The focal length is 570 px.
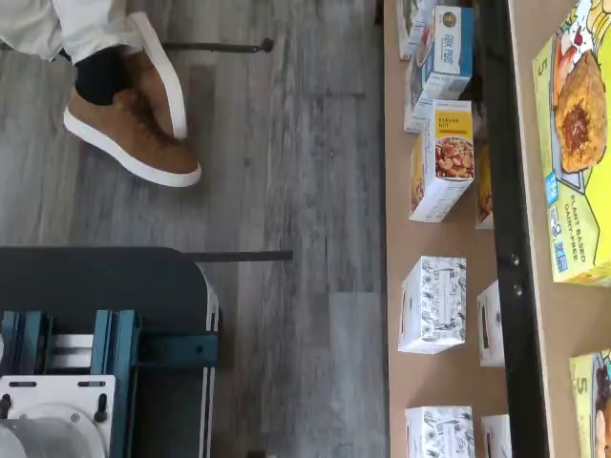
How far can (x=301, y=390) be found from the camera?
1029mm

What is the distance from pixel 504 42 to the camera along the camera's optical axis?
0.534 metres

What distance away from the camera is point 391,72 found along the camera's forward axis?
1.043 metres

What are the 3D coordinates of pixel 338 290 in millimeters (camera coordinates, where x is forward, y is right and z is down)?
(1076, 46, 96)

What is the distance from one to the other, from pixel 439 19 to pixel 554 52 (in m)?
0.433

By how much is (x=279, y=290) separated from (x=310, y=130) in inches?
13.24

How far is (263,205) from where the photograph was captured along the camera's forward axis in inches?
44.33

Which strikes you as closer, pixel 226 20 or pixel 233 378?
pixel 233 378

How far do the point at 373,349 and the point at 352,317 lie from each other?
6.9 cm

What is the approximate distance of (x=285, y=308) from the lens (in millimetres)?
1069

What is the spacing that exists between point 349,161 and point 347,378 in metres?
0.421

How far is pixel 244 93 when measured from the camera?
119.5 cm

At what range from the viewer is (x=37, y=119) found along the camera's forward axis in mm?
1187

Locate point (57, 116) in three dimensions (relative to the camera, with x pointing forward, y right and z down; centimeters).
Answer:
(118.7, -52.4, -25.1)

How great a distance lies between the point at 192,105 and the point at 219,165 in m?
0.147

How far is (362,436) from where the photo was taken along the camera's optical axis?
1006 millimetres

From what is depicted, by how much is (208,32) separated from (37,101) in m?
0.382

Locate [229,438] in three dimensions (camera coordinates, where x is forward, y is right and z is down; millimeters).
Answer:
(1011, -147, 348)

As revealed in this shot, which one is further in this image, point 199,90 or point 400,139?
point 199,90

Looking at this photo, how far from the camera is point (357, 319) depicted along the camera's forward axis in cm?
106.1
